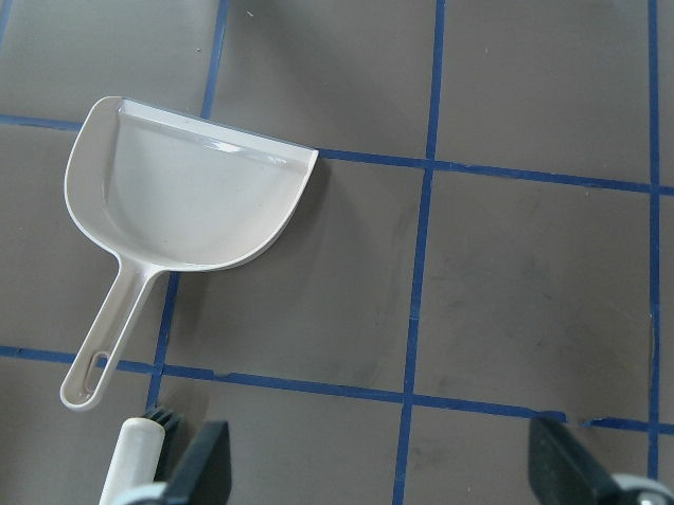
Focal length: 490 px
please estimate depth for point (x=565, y=58)
[mm] Roughly is fine.
=> ~523 mm
i need the depth for point (x=15, y=455)
[mm] Roughly is fine.
=> ~471 mm
Depth order question: does point (x=638, y=331) come after point (x=212, y=467) going away from the camera?
=> Yes
In this picture, how far from the camera is point (x=248, y=236)? [mm] Roughly is fine.
=> ~497 mm
Using depth, how far is point (x=212, y=467) from point (x=497, y=93)? [mm] Roughly is fine.
=> ~495 mm
Checking: how far is point (x=544, y=378) from point (x=638, y=331)? [mm] Roughly is fine.
=> ~106 mm
Along the viewing direction, how far away is point (x=544, y=378)? [mm] Roughly is fine.
=> ~472 mm
how far away is point (x=497, y=93) from the camera in this shot
[mm] Roughly is fine.
=> ~518 mm
